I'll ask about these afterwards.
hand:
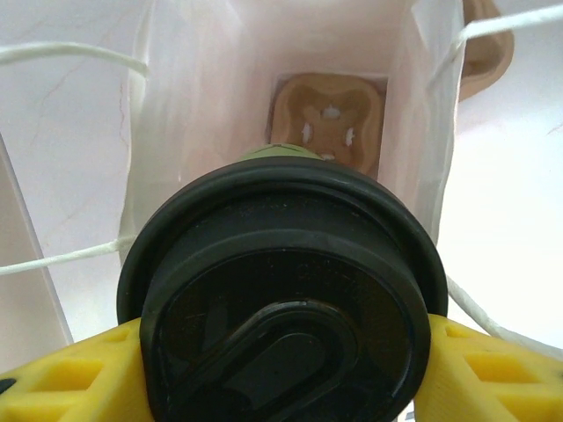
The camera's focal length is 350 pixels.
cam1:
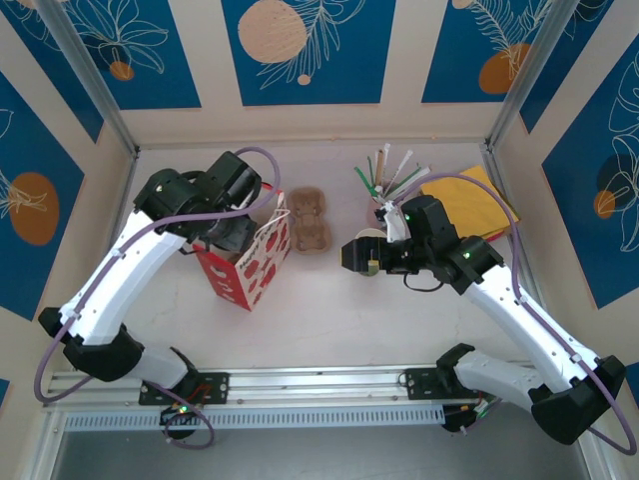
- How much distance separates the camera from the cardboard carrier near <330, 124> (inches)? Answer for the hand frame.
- 14.2 inches
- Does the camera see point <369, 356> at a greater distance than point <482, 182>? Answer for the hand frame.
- nope
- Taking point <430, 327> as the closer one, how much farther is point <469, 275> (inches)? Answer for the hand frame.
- 10.6 inches
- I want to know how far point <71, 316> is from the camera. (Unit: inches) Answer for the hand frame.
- 18.8 inches
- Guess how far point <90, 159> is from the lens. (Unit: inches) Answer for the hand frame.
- 18.1 inches
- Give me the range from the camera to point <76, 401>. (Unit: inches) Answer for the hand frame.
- 2.4 inches
